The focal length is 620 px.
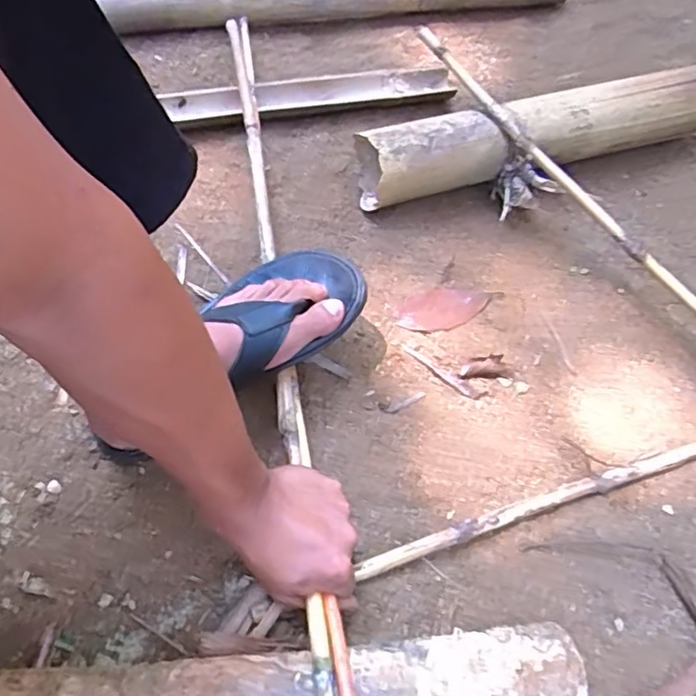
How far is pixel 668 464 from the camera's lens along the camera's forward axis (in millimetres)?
613

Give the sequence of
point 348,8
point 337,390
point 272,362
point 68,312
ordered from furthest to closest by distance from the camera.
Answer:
point 348,8 > point 337,390 > point 272,362 > point 68,312

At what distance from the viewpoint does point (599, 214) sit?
694 millimetres

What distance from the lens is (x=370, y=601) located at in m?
0.518

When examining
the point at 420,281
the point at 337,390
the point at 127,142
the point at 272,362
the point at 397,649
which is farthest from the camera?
the point at 420,281

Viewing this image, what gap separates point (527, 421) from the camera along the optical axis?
637mm

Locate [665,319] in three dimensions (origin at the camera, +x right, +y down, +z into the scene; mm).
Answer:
(353, -32, 719)

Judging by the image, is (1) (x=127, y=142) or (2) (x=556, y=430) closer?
(1) (x=127, y=142)

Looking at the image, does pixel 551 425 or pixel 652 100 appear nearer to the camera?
pixel 551 425

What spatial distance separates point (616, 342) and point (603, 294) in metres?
0.062

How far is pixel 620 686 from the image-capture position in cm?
51.7

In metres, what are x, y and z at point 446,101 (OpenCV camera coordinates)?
(0.134, -0.342, 0.860)

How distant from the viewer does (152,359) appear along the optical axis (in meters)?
0.301

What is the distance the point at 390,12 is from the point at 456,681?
0.878 meters

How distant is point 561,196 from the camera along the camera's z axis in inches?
30.11

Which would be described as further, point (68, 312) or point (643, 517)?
point (643, 517)

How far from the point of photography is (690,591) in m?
0.548

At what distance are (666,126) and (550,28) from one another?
0.297 metres

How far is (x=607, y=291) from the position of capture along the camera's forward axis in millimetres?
729

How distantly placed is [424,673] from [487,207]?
53.9cm

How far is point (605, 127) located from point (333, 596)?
634 mm

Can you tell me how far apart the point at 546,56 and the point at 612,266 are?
0.403 metres

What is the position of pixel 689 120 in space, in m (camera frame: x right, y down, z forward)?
(0.420, -0.283, 0.791)
